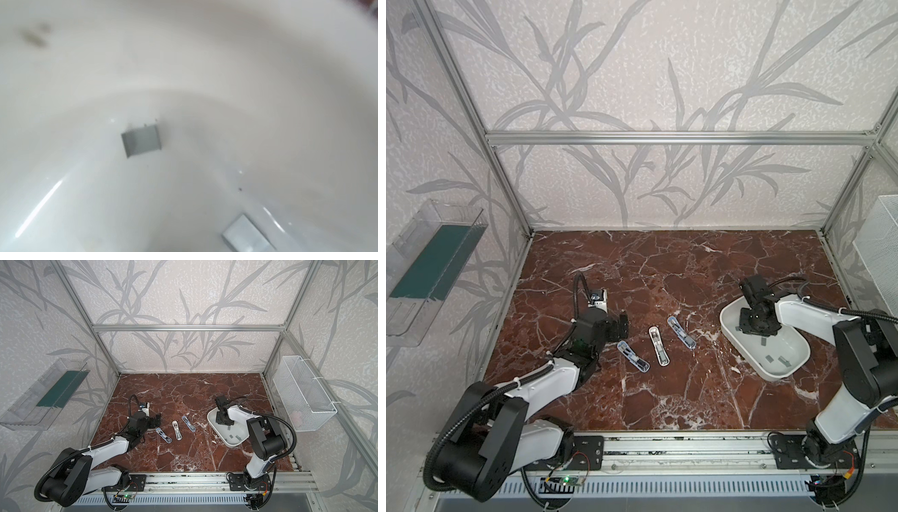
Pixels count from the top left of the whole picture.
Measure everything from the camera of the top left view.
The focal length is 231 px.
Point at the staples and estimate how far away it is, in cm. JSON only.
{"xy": [141, 140], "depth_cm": 8.9}
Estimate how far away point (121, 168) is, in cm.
9.0
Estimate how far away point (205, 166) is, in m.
0.090
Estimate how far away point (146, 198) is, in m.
0.092
